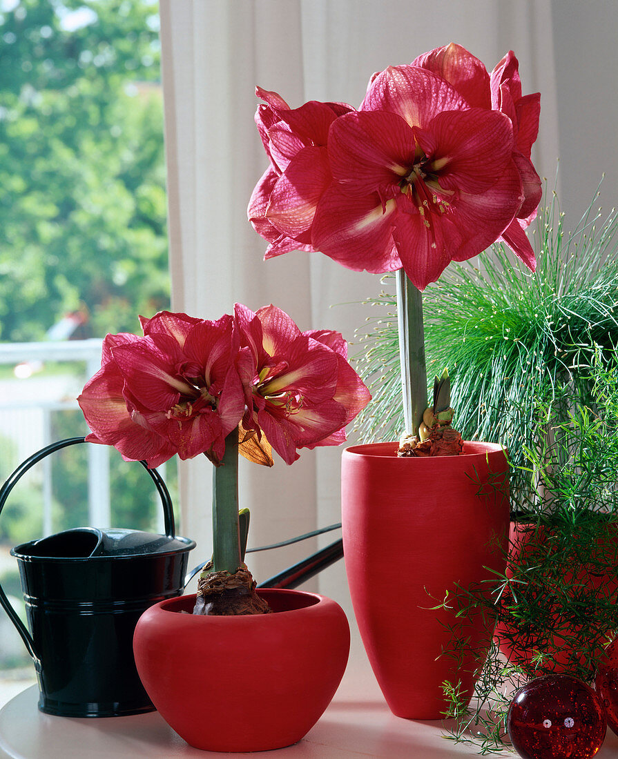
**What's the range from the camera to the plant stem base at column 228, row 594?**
44.3 inches

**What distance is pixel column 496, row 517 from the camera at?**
46.0 inches

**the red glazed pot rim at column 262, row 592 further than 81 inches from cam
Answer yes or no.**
No

